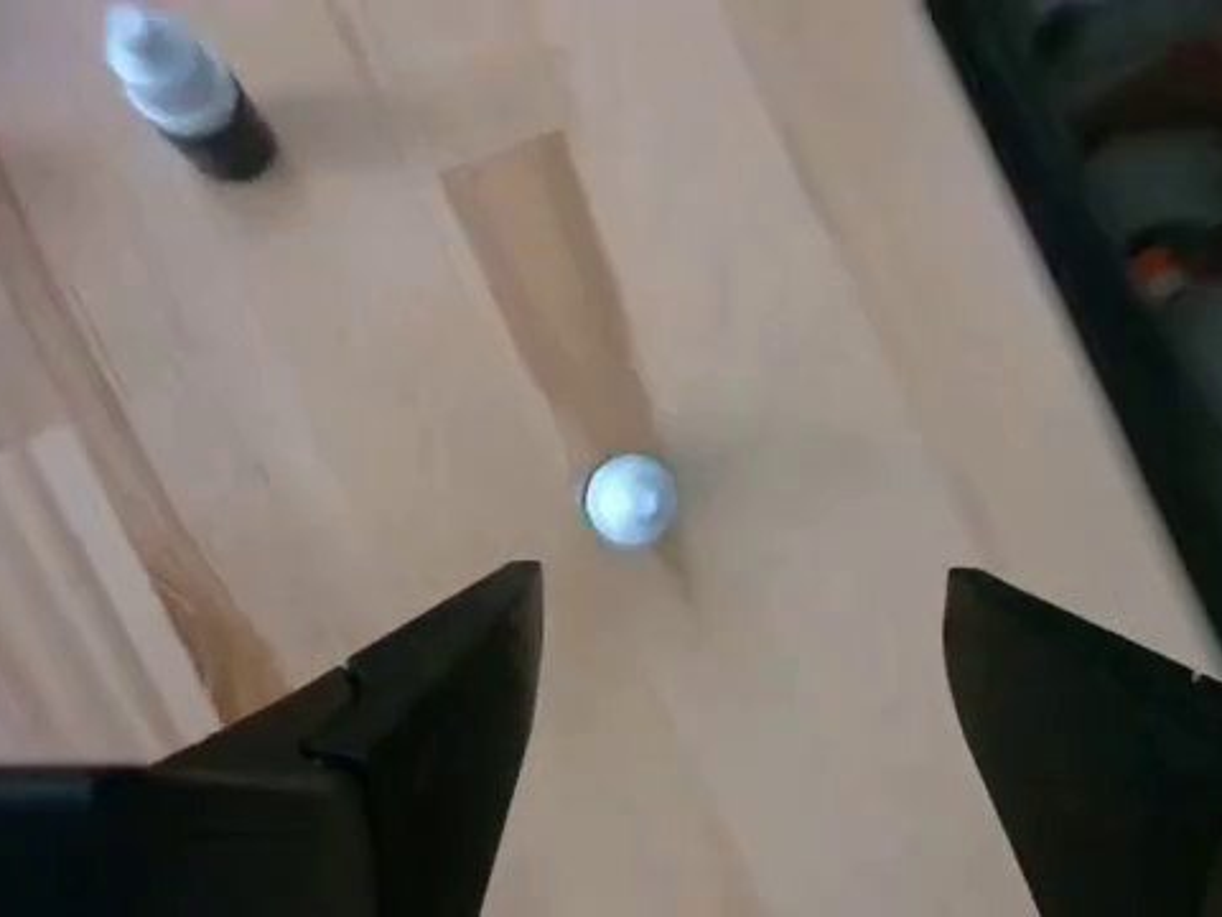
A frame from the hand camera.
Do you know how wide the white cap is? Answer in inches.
0.8 inches.

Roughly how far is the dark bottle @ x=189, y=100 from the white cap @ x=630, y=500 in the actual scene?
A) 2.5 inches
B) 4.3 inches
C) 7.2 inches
B)

